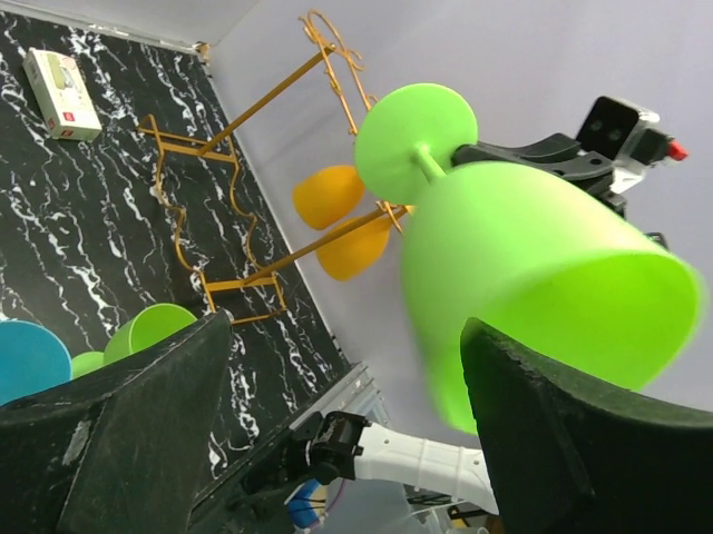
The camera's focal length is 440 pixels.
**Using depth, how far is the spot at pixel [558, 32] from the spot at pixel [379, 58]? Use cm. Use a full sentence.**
Taking depth into account, the spot at pixel [558, 32] and the spot at pixel [379, 58] are 28.1 centimeters apart.

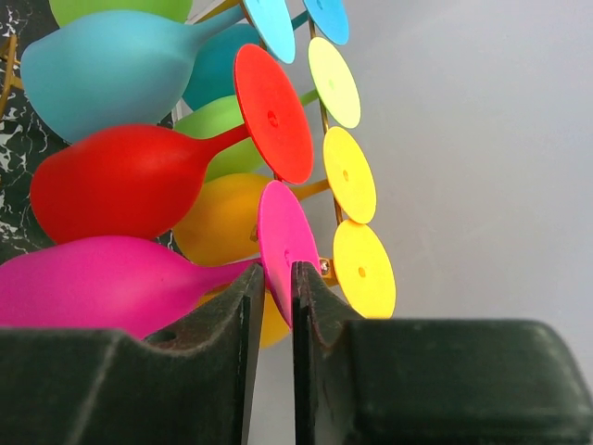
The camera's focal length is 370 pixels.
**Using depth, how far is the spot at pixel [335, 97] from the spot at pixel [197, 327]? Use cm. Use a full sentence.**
Taking depth into account, the spot at pixel [335, 97] and the spot at pixel [197, 327] are 24.8 centimeters apart.

